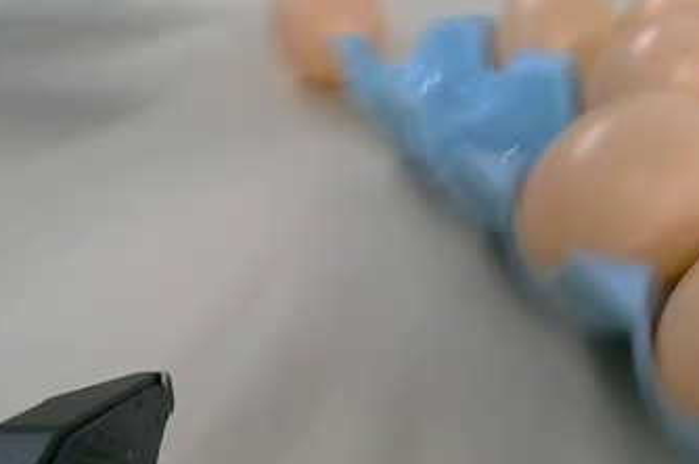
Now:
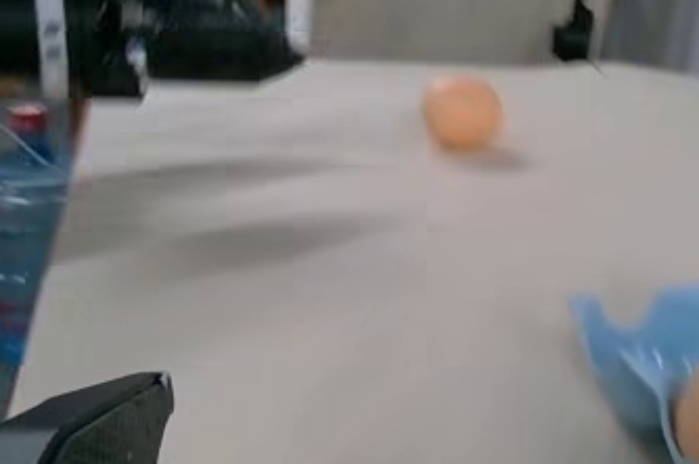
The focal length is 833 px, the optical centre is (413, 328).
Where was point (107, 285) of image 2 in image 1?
out of view
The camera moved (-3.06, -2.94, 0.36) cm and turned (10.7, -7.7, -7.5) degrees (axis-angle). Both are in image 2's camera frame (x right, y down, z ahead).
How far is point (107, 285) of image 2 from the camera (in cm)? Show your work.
Match in image 1: out of view, so can't triangulate
Depth ≈ 31.3 cm
